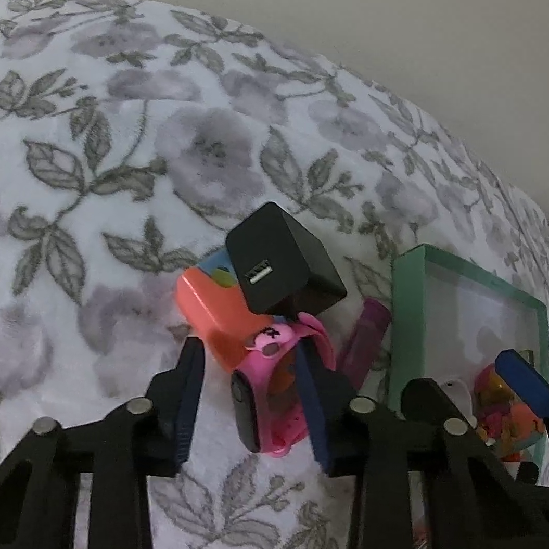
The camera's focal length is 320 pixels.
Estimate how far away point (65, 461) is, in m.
0.061
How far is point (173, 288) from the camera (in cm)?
15.6
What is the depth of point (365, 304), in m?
0.184
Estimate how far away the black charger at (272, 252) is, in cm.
13.8
